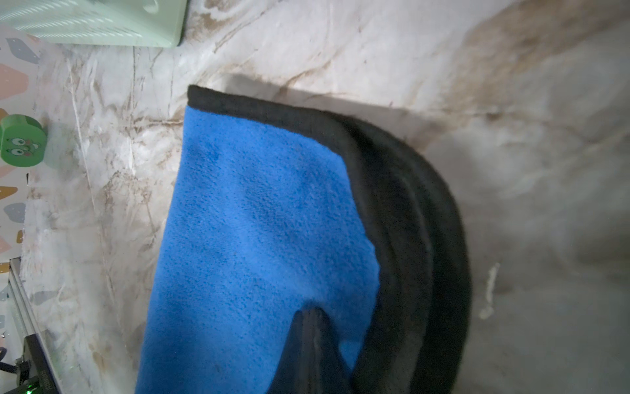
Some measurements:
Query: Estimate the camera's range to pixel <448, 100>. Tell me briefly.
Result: About 7.5 centimetres.
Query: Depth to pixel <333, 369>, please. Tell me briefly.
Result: Maybe 6.5 centimetres.
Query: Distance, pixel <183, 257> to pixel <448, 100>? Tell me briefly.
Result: Looks like 14.0 centimetres.
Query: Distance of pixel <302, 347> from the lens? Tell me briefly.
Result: Looks like 7.2 centimetres.
